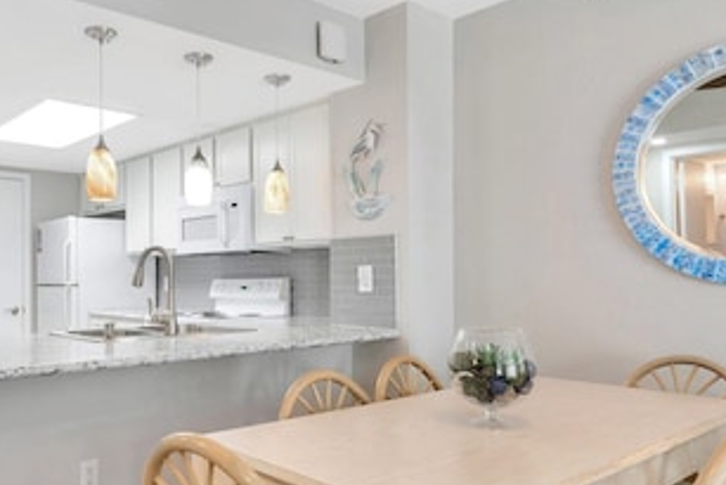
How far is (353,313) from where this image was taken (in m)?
3.34

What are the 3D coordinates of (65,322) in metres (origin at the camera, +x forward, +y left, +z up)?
(4.78, 2.30, -0.61)

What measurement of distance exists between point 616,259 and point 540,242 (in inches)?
12.5

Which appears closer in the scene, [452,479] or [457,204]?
[452,479]

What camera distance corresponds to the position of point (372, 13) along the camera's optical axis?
3.22 m

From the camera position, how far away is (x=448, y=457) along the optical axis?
147 centimetres

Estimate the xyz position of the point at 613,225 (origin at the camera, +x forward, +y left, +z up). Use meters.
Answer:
(2.89, -0.95, 0.05)

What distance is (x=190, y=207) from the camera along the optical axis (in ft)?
14.0

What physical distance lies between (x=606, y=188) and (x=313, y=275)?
1739mm

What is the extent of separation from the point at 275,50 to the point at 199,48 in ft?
1.06

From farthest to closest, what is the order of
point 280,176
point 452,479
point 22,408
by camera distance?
point 280,176
point 22,408
point 452,479

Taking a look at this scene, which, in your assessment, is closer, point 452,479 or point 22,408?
point 452,479

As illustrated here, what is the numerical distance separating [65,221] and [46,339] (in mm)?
2455

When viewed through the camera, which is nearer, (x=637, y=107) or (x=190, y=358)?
(x=190, y=358)

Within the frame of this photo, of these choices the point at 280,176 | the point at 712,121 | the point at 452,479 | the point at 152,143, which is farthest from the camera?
the point at 152,143

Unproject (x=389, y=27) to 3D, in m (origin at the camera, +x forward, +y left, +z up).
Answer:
(3.19, -0.08, 0.96)

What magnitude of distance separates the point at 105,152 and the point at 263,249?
1.60 m

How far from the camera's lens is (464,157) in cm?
333

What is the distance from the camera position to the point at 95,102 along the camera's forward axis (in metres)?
3.30

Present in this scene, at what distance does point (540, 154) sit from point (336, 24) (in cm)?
106

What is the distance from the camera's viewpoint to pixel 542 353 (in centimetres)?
304

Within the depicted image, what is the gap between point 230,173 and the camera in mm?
3990

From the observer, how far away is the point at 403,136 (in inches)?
123
